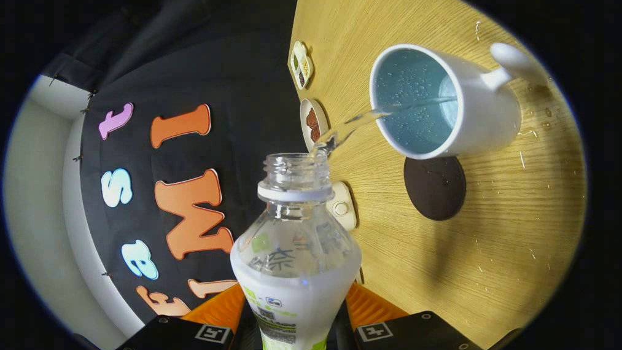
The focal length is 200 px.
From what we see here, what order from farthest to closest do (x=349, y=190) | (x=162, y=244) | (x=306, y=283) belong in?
(x=162, y=244)
(x=349, y=190)
(x=306, y=283)

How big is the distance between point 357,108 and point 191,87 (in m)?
0.745

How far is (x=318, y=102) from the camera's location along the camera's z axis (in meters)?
0.499

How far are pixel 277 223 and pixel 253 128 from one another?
67.8 cm

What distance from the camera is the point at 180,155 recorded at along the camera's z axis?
0.645 meters

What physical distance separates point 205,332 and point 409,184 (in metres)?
0.259

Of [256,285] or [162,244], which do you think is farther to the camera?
[162,244]

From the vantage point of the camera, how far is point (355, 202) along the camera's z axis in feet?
1.373

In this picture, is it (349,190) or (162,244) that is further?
(162,244)

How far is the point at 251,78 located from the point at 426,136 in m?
0.794

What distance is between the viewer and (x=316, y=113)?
46.3cm

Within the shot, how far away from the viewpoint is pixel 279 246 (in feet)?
0.253

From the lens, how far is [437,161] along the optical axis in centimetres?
18.3

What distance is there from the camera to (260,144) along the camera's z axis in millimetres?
691

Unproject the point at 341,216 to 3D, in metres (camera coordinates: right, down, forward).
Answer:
(0.061, 0.094, 0.393)

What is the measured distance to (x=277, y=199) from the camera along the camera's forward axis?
0.081 meters

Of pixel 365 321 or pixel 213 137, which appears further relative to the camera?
pixel 213 137

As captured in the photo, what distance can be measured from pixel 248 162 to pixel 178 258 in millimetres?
527

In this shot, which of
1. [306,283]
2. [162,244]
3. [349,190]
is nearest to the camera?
[306,283]

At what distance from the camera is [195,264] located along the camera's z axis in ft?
2.004

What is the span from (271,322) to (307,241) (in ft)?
0.194

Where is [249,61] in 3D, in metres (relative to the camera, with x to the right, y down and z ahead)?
(-0.250, -0.578, 0.720)

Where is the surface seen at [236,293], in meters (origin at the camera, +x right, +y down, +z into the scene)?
(-0.046, 0.085, 0.100)
